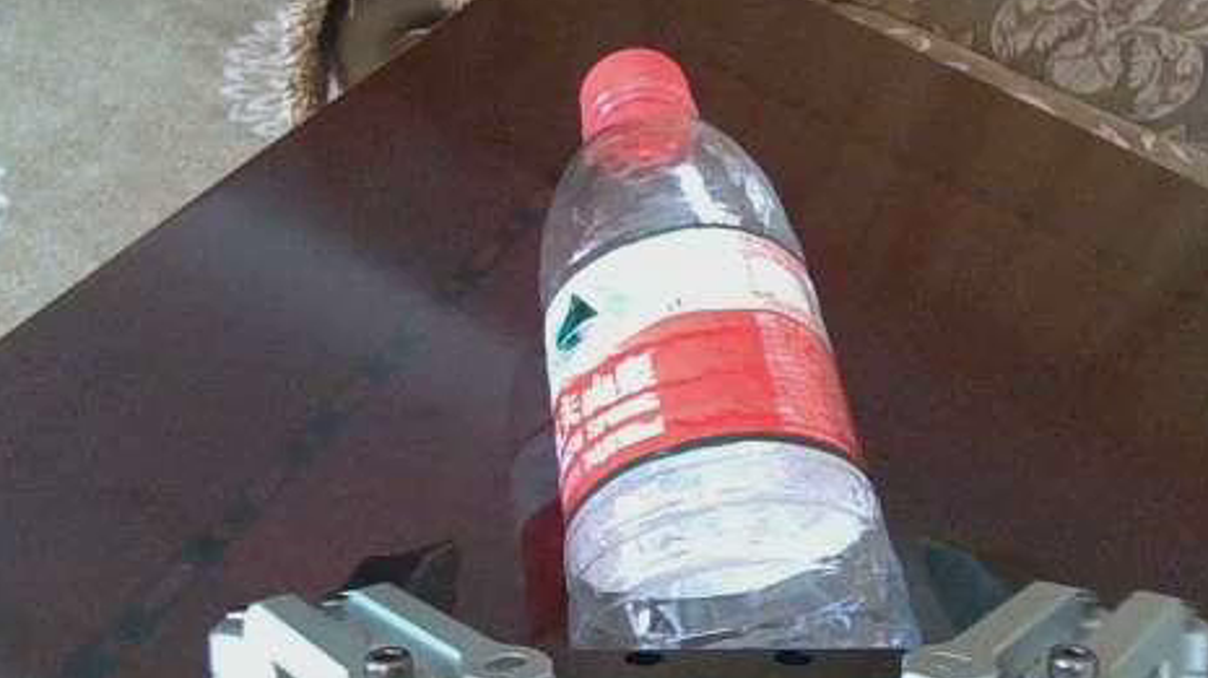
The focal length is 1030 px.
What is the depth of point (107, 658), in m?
0.202
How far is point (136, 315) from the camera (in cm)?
25.5
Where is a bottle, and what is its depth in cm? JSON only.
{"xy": [723, 513], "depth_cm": 18.0}
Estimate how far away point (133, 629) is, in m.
0.206
